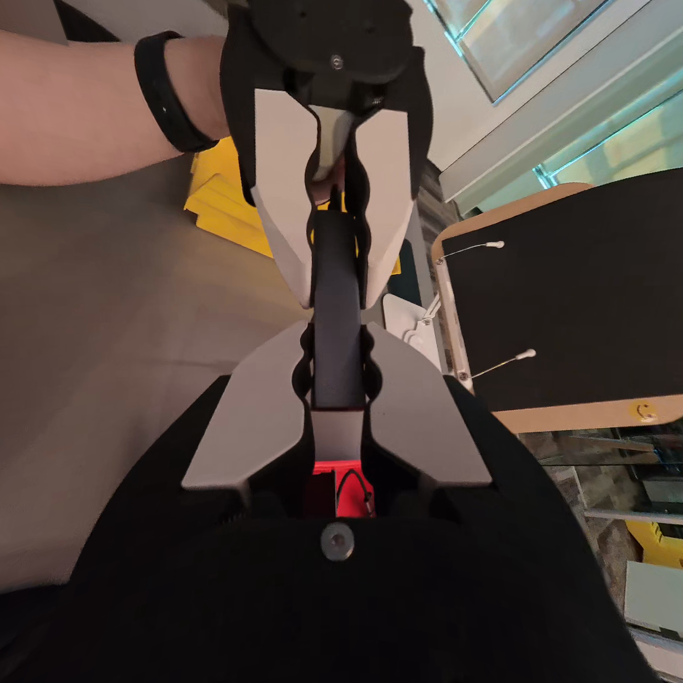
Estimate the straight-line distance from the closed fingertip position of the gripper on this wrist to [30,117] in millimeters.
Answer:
263

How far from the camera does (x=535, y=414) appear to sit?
36.1cm

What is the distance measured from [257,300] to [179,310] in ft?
0.323

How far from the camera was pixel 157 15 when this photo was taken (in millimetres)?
431

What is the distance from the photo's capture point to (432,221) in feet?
9.322

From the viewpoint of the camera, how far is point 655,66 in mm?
2298

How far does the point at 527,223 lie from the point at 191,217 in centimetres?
47.4

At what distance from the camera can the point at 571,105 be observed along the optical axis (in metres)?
2.431

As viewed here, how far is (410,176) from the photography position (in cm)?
13.4

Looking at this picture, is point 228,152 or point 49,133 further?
point 228,152

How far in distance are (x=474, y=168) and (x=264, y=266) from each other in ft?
11.482

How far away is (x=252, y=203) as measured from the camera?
154 millimetres

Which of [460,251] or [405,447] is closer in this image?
[405,447]

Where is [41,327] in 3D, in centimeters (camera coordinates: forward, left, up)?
(24.3, 25.4, 1.2)

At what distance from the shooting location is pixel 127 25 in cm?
39.1

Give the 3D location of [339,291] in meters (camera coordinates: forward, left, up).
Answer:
(0.132, 0.001, 0.023)

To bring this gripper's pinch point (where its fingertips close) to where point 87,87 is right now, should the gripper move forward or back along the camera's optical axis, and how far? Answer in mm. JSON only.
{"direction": "forward", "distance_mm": 51}

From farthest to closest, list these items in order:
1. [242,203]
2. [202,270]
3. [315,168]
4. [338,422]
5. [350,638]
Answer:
[338,422]
[202,270]
[242,203]
[315,168]
[350,638]

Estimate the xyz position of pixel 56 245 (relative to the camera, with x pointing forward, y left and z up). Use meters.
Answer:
(0.267, 0.265, 0.089)

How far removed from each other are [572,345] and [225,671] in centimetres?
44.8

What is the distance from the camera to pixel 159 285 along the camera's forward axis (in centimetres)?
31.4

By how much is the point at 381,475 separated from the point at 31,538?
11.35 inches

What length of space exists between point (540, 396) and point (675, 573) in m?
4.787

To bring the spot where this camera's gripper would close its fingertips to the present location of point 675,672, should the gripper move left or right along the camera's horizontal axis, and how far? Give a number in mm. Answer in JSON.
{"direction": "right", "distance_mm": 2769}

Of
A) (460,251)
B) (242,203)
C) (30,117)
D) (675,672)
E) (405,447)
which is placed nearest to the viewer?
(405,447)

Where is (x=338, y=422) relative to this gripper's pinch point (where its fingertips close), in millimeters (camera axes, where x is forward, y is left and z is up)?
(266, 2, -123)

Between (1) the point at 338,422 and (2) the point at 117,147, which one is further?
(1) the point at 338,422
